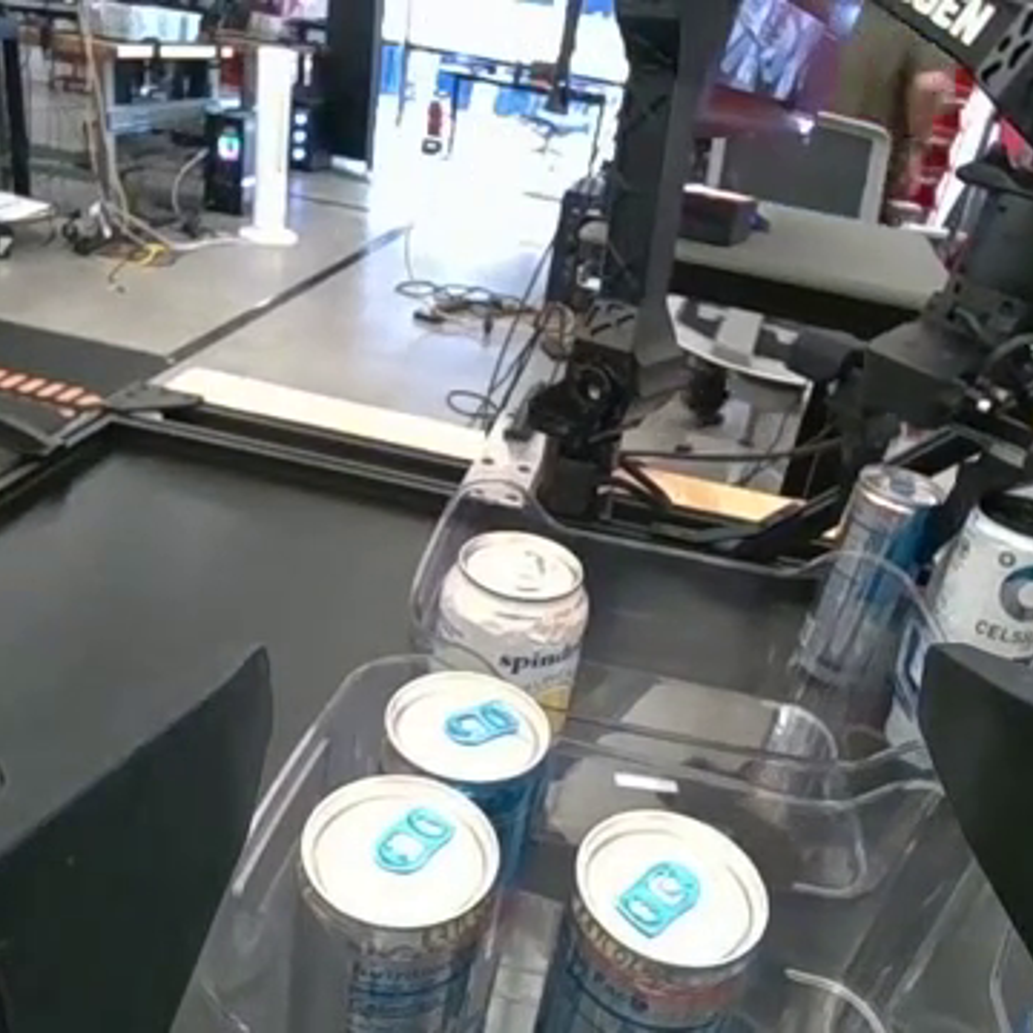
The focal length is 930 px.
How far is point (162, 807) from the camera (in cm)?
8.1
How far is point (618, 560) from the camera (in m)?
0.71
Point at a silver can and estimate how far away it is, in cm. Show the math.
Pixel: (400, 847)
Edge pixels: (305, 900), (492, 909)
Span in the image = sqrt((492 - 305)^2 + (909 - 900)^2) = 187 px
Actual span: about 4.7 cm
Distance = focal length * actual span / span in the image = 930 * 4.7 / 187 = 23.4 cm
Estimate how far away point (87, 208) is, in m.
4.67
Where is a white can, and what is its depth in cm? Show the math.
Pixel: (515, 604)
Edge pixels: (439, 609), (582, 641)
Span in the image = sqrt((582 - 439)^2 + (641 - 609)^2) = 147 px
Actual span: about 6.4 cm
Distance = focal length * actual span / span in the image = 930 * 6.4 / 147 = 40.5 cm
